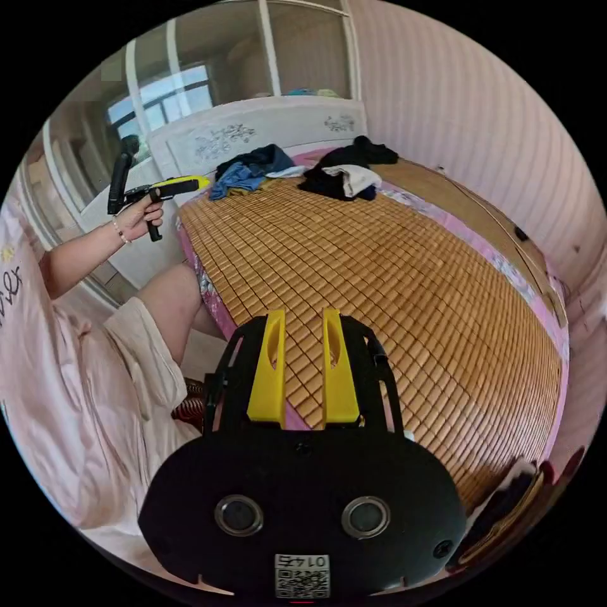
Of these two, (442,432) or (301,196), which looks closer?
(442,432)

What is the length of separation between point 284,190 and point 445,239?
2.610 ft

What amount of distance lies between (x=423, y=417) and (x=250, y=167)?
124.2 centimetres

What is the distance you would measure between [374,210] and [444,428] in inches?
30.92

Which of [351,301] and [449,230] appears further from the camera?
[449,230]

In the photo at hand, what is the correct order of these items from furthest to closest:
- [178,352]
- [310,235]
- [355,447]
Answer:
[310,235] > [178,352] > [355,447]

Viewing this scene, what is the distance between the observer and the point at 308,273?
48.4cm

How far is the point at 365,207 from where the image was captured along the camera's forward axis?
2.182 feet

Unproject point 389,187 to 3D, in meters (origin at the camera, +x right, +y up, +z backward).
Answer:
(0.475, 0.697, -0.801)

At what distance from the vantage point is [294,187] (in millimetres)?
800

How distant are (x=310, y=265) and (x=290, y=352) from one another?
257mm

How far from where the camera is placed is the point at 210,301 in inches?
19.16

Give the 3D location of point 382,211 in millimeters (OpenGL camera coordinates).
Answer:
(331, 423, -651)

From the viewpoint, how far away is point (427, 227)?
0.59m

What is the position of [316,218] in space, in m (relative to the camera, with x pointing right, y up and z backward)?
(0.041, 0.351, -0.626)

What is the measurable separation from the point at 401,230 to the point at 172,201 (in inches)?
53.71

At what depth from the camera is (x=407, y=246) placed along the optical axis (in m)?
0.53

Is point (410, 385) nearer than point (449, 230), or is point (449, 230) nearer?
point (410, 385)

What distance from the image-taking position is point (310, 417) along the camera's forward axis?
0.994 feet

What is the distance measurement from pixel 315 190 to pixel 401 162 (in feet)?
3.97

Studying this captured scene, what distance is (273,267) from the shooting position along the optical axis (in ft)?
1.65

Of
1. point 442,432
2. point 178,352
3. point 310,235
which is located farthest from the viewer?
point 310,235

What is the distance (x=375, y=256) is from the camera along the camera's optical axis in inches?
20.17
